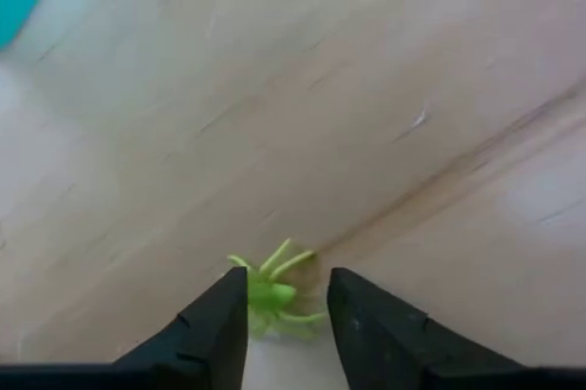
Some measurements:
jaw alignment to the green spider at pixel 272,295 (centimeters; count left and up as positive): (+0.5, -0.4)
the green spider at pixel 272,295 depth (from camera) (centimeters): 11.1
